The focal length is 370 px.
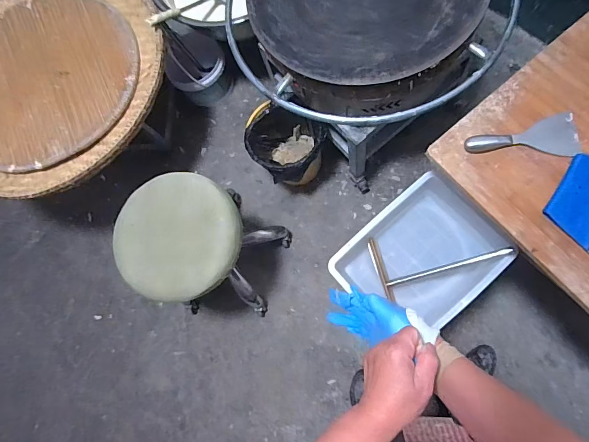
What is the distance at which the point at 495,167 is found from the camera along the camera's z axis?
0.733 metres

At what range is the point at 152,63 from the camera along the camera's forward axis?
3.660ft

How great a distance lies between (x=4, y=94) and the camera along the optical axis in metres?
1.143

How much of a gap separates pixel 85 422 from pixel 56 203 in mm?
805

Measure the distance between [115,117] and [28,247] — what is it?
2.636 ft

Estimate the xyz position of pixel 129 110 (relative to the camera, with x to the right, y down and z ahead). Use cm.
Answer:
(-48.4, -32.6, 109.1)

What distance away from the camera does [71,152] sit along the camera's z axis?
3.562 feet

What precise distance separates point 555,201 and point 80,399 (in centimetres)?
159.1

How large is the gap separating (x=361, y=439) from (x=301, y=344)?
935 mm

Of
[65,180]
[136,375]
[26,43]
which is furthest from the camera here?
[136,375]

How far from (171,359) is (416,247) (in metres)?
0.950

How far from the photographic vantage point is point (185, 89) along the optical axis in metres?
1.411

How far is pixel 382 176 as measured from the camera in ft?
4.397

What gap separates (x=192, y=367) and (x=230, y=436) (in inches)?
10.13

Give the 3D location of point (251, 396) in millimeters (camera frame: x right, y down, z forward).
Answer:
(-142, 591, 1254)

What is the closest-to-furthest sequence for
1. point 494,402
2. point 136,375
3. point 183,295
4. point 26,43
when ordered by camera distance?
point 494,402, point 183,295, point 26,43, point 136,375

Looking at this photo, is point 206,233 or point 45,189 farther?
point 45,189

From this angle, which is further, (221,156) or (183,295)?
(221,156)

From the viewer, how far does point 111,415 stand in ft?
4.379

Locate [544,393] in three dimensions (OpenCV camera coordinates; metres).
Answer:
(0.775, 0.534, 1.109)

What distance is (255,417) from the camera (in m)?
1.243

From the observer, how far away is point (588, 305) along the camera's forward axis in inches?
25.52

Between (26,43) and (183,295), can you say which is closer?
(183,295)
